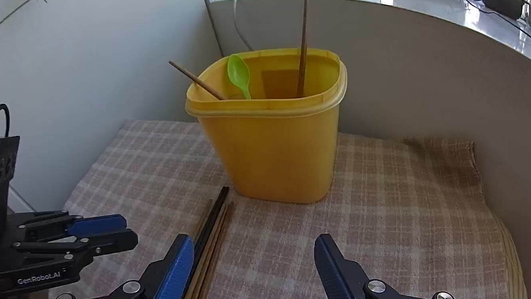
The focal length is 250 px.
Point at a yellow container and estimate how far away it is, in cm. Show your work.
Pixel: (275, 142)
Edges: (186, 110), (336, 130)
Size in the image = sqrt((336 - 186)^2 + (130 - 110)^2) = 151 px
Actual size: about 12.8 cm
Distance from the camera = focal length * actual size / size in the image = 250 * 12.8 / 151 = 21.2 cm
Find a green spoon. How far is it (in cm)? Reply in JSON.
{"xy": [237, 68], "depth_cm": 25.6}
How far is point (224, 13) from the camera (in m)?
0.437
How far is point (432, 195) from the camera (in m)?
0.233
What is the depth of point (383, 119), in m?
0.316
